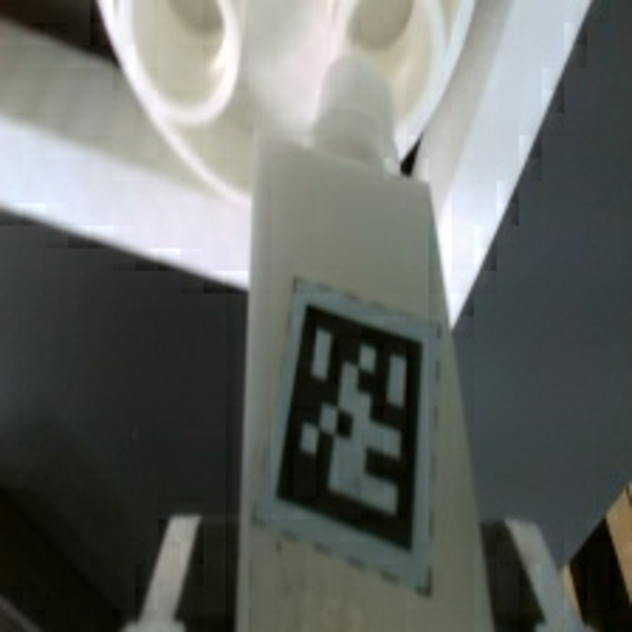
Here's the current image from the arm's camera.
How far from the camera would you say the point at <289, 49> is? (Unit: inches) 5.8 inches.
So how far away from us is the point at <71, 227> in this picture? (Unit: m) 0.149 metres.
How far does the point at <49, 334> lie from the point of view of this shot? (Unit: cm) 20.9 centimetres.
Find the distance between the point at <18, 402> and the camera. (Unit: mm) 227 millimetres.
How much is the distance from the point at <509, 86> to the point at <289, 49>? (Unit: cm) 6.9 centimetres.
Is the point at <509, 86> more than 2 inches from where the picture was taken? Yes.
